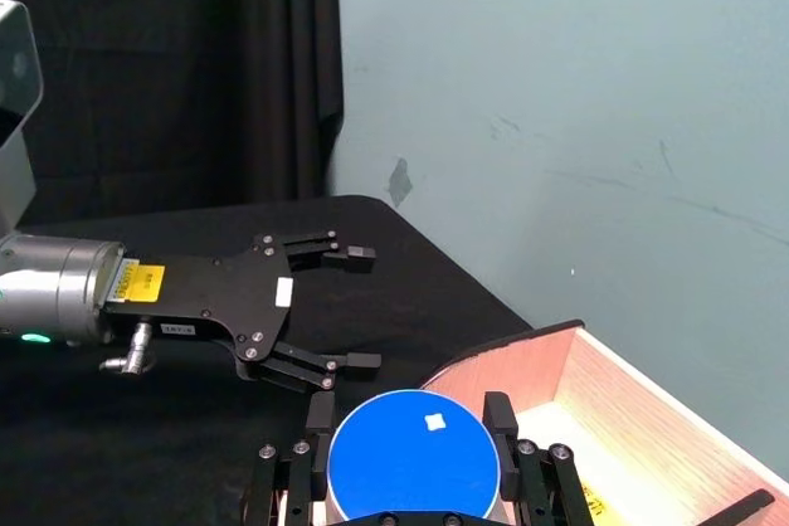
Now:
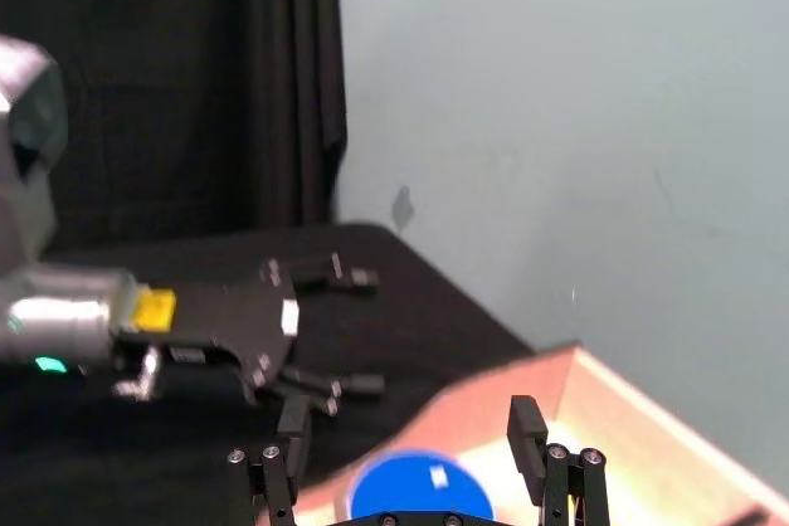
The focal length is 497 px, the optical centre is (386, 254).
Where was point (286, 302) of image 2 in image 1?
[281, 279]
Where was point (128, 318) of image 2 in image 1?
[115, 291]
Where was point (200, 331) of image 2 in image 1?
[191, 305]
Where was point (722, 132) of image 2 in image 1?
[735, 105]
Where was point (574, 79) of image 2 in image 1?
[581, 49]
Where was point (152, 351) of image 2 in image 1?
[141, 325]
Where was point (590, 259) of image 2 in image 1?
[591, 236]
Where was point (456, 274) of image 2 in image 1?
[453, 250]
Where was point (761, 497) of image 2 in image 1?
[766, 480]
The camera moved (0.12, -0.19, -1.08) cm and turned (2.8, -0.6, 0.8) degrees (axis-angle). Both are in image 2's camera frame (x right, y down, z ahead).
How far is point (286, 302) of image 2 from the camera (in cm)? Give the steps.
In image 1: (281, 279)
Lens distortion: small
Corrected for the turn = (281, 279) rotated by (-2.8, 0.6, -0.8) degrees = (287, 305)
Disparity in y = 305 - 302 = 3 px, too small to triangulate
Depth by eye ~ 30.0 cm
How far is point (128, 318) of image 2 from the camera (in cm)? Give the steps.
In image 1: (115, 291)
Lens distortion: small
Corrected for the turn = (115, 291) rotated by (-2.8, 0.6, -0.8) degrees = (121, 319)
Disparity in x = 121 - 128 = -7 px, too small to triangulate
Depth by eye ~ 27.4 cm
